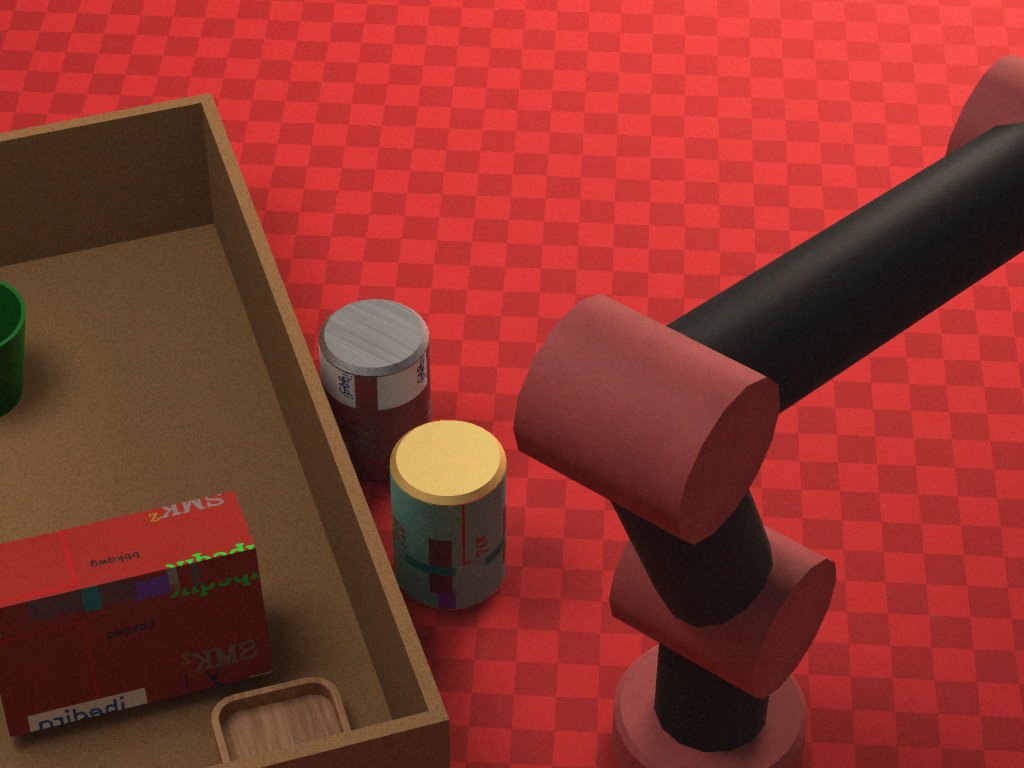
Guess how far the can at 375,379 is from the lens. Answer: 5.3 feet
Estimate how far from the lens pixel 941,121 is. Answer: 6.5 feet
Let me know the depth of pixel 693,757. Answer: 4.9 feet
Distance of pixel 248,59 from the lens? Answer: 6.7 feet
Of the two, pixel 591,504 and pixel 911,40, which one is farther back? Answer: pixel 911,40
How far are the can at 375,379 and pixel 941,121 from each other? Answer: 2.0 feet
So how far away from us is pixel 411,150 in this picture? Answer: 6.4 feet
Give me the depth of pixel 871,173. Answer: 6.3 feet
